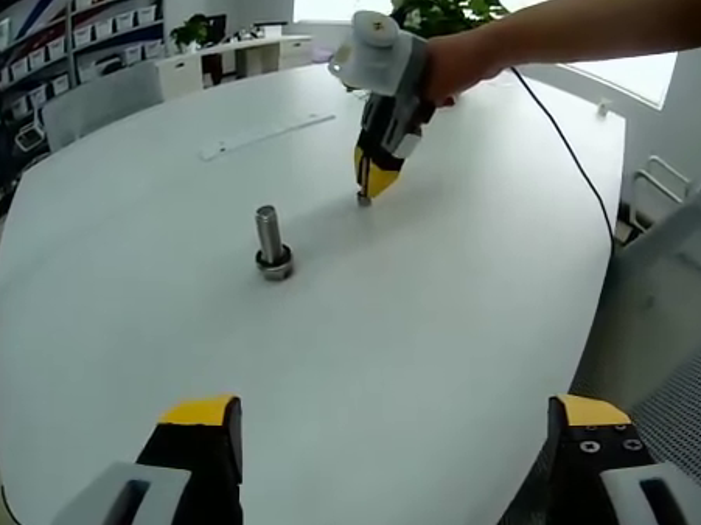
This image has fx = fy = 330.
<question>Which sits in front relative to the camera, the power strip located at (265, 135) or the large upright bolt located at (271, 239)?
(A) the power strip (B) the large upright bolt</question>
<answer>B</answer>
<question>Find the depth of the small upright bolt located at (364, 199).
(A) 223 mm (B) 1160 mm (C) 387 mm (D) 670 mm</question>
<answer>C</answer>
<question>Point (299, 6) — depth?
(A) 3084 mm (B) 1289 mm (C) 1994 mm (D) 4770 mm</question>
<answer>A</answer>
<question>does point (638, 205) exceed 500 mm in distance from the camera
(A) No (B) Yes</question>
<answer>B</answer>
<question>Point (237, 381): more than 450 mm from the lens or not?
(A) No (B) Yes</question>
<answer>A</answer>
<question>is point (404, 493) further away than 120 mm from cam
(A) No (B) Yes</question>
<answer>B</answer>
